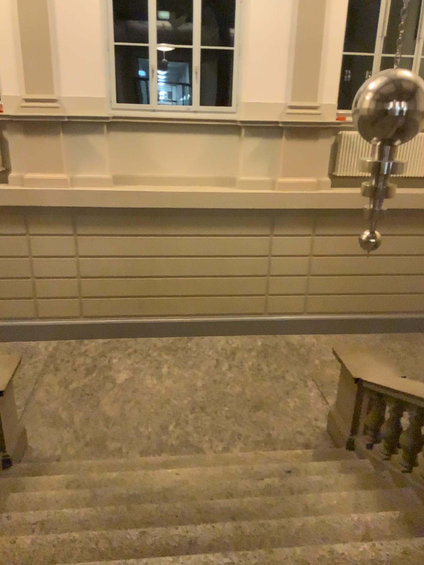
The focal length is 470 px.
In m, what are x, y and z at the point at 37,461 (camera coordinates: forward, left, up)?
(4.13, 1.53, -1.64)

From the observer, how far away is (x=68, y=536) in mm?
2828

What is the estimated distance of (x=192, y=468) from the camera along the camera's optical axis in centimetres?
394

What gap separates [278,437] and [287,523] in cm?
187

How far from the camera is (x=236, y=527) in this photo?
2885mm

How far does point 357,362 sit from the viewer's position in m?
4.36

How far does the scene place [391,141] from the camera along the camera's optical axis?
3797 mm

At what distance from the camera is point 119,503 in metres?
3.27

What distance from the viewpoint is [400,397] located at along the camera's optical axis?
3709 millimetres

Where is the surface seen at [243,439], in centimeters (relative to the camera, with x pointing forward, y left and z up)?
(469, -32, -164)

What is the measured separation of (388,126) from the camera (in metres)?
3.64

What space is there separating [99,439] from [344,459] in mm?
2371

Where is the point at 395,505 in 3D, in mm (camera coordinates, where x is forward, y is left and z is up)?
(3191, -1258, -1566)

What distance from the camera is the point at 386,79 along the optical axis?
140 inches
